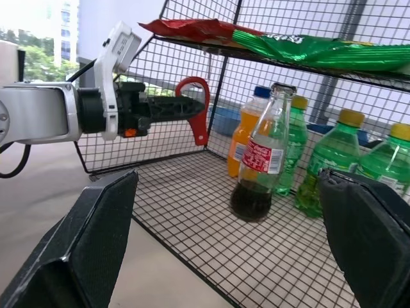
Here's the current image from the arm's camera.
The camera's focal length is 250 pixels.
i need the depth for the opener near (195, 107)
A rough figure will do.
Answer:
0.32 metres.
So which is further, the bottle near (258, 157) or the point at (33, 106)?
Answer:
The bottle near (258, 157).
Can you estimate how far the bottle near (258, 157) is from the opener near (195, 107)? A rough figure will do.
Answer:
0.10 metres.
how far away is the point at (187, 115) from the point at (26, 159)
A rough figure will do.
Answer:
0.19 metres.
Need to know the nearer one: the point at (26, 159) or the point at (123, 240).
Answer:
The point at (123, 240).
Is the point at (172, 109) located more distant from the camera compared to the point at (112, 74)? Yes or no?
Answer:
Yes.
I want to know how far the point at (258, 202) is from the camera. A rough figure will do.
Answer:
0.32 metres.
How far is the point at (187, 115) from me, looking through this camera? A rough figure will do.
Answer:
0.32 metres.
